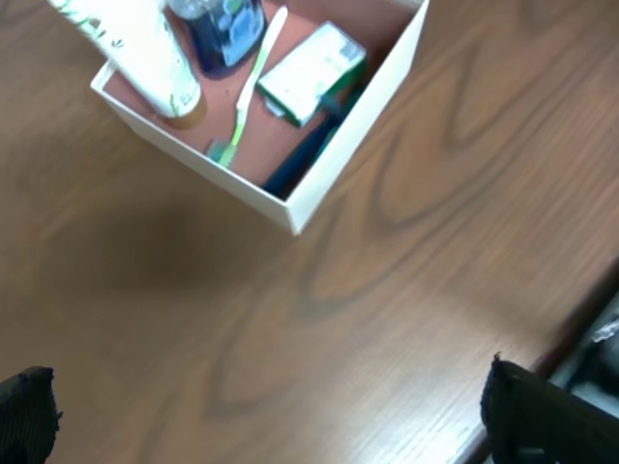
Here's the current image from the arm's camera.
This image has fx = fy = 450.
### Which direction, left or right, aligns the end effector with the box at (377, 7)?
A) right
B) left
A)

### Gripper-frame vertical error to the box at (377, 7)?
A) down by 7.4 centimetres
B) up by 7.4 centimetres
B)

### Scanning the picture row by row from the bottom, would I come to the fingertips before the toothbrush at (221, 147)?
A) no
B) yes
B)

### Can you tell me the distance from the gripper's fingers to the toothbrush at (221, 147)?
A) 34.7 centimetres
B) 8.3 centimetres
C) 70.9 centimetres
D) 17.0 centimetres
A)

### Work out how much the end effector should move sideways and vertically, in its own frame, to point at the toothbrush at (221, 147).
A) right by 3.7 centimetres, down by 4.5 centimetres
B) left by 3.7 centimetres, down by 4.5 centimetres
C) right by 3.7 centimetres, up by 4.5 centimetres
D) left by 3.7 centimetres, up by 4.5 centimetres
B)

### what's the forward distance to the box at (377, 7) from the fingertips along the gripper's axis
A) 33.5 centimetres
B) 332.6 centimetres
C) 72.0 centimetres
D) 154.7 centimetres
A)

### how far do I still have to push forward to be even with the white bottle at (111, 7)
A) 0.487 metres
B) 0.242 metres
B)

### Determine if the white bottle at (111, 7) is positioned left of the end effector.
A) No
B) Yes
B)

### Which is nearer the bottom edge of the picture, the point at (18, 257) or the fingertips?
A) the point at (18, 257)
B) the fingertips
B)

